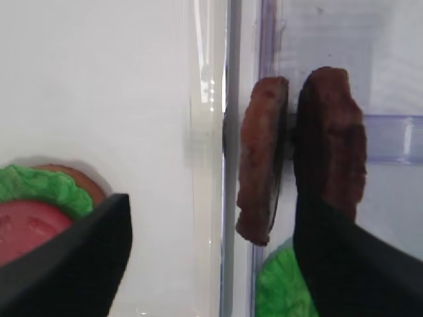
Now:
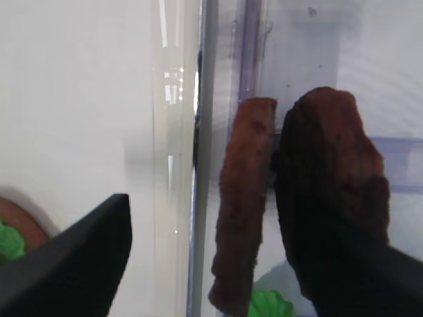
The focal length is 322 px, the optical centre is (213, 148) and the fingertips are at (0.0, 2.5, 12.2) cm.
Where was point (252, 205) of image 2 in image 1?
[263, 148]
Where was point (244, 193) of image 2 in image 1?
[258, 139]
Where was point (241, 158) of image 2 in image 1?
[255, 115]
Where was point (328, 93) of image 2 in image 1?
[326, 70]
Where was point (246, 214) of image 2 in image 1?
[260, 154]
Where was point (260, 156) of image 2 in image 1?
[270, 114]
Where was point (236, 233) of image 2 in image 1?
[253, 168]
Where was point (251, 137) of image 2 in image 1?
[263, 102]
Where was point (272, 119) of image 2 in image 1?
[283, 92]
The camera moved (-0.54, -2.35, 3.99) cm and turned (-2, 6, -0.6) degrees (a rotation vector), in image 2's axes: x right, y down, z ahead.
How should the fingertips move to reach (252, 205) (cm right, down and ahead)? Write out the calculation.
In image 1: (263, 148)
Lens distortion: small
Corrected for the turn = (263, 148) rotated by (2, -6, 0.6) degrees = (229, 137)
Parallax in y = 137 - 205 = -68 px
Pixels from centre = 137 - 148 = -11 px
Depth = (focal length × move down - pixels from centre × move ahead) / parallax = (322 × (-2.35) - (-11) × 3.99) / (-68) = (-756.7 - (-43.89)) / (-68) = -712.81 / (-68) = 10.5 cm
Right of the camera = (x - centre x) × depth / focal length = (252 - 213) × 10.5 / 322 = 1.3 cm
Down from the camera = (y - centre y) × depth / focal length = (205 - 148) × 10.5 / 322 = 1.9 cm
Offset = (right, down, depth) - fingertips = (1.3, 1.9, 10.5) - (0.0, 2.5, 12.2) = (1.3, -0.6, -1.7) cm
Between the fingers? maybe
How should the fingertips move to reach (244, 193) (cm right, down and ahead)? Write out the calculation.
In image 1: (258, 139)
Lens distortion: small
Corrected for the turn = (258, 139) rotated by (2, -6, 0.6) degrees = (224, 128)
Parallax in y = 128 - 193 = -65 px
Pixels from centre = 128 - 148 = -20 px
Depth = (focal length × move down - pixels from centre × move ahead) / parallax = (322 × (-2.35) - (-20) × 3.99) / (-65) = (-756.7 - (-79.8)) / (-65) = -676.9 / (-65) = 10.4 cm
Right of the camera = (x - centre x) × depth / focal length = (244 - 213) × 10.4 / 322 = 1.0 cm
Down from the camera = (y - centre y) × depth / focal length = (193 - 148) × 10.4 / 322 = 1.5 cm
Offset = (right, down, depth) - fingertips = (1.0, 1.5, 10.4) - (0.0, 2.5, 12.2) = (1.0, -1.0, -1.8) cm
Between the fingers? maybe
